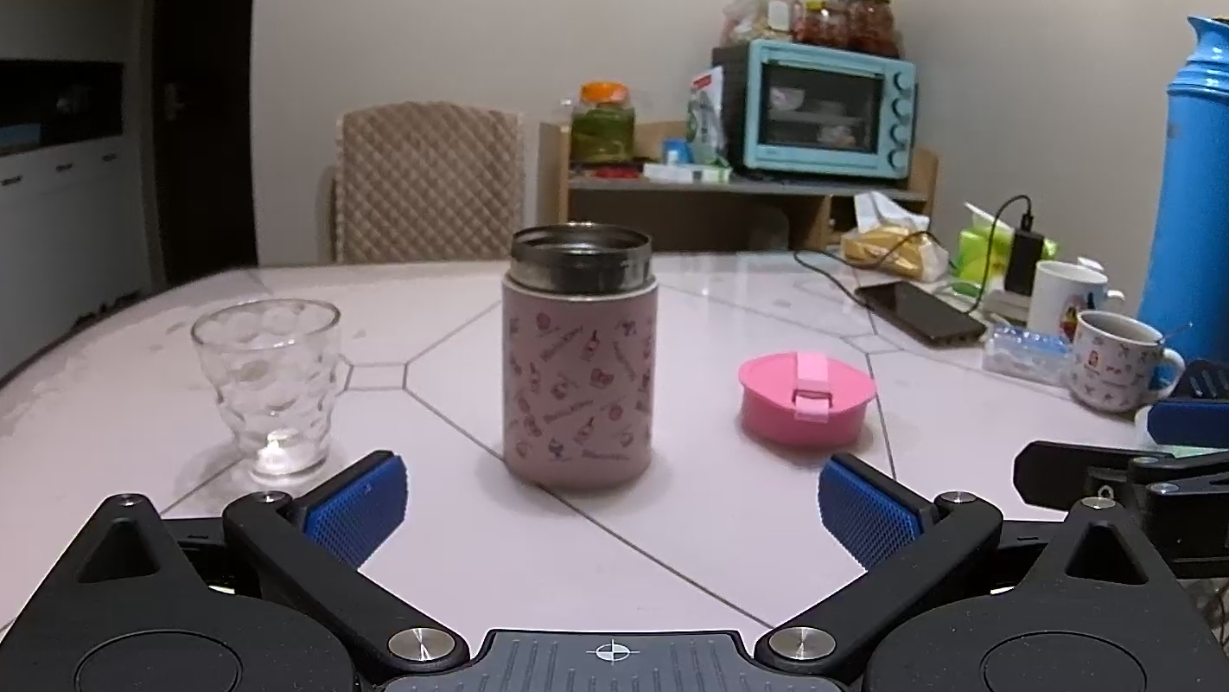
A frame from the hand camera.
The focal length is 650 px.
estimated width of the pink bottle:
3.1 inches
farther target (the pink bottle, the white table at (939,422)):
the white table
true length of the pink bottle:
5.6 inches
